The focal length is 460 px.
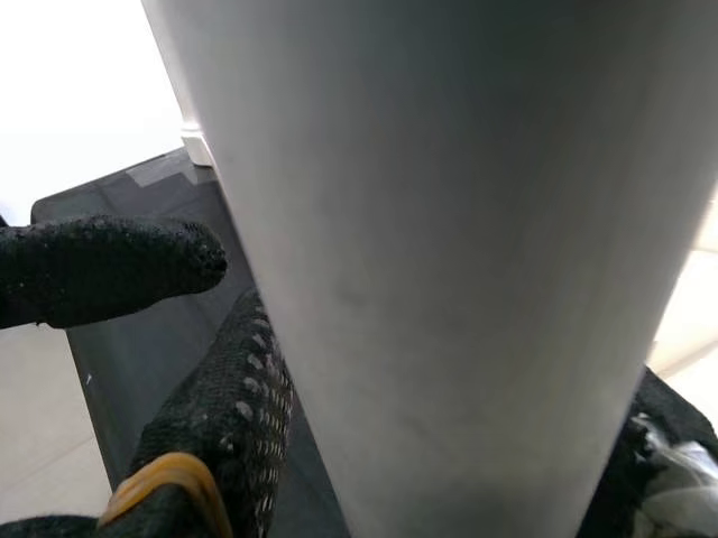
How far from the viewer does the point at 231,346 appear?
0.228ft

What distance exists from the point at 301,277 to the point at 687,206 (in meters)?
0.041

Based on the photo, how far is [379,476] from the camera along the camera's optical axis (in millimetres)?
59

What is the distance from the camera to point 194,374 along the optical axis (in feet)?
0.217

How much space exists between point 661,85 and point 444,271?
2.4 centimetres

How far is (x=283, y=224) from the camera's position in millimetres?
48

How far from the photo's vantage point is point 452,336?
0.165ft

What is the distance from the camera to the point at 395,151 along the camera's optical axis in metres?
0.040

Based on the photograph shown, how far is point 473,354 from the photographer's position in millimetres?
51

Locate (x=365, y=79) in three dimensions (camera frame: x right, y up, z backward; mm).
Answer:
(0, 16, -38)

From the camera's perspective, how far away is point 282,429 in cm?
7.3

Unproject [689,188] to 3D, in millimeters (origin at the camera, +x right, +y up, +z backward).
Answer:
(32, 8, -44)

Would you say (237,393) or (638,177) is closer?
(638,177)

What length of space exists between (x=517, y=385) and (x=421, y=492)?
20mm

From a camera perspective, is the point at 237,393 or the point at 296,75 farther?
the point at 237,393

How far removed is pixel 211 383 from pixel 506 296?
0.135ft

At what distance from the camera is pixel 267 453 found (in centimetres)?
6.6

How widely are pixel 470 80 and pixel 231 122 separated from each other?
23 mm

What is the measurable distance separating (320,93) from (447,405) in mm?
39

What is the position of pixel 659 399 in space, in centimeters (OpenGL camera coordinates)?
(4.1, -1.8, -6.3)
